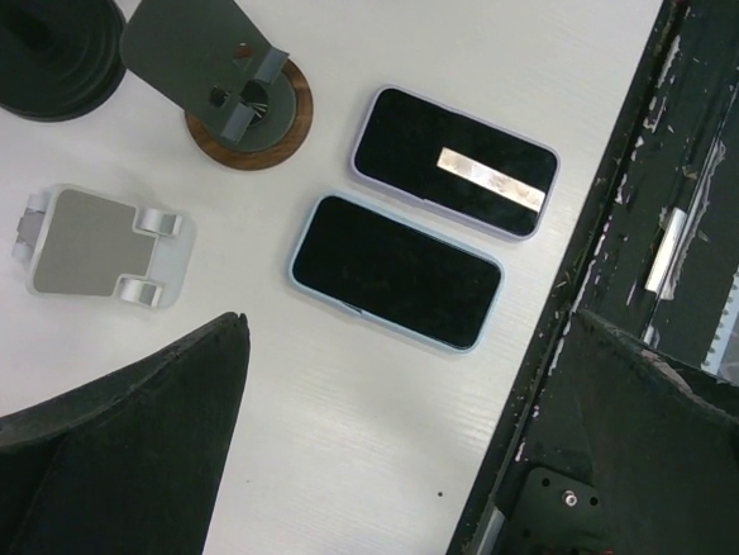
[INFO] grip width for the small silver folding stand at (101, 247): 2.4 inches.
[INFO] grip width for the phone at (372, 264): 2.9 inches.
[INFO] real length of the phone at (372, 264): 5.8 inches.
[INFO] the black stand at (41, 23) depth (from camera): 14.8 inches.
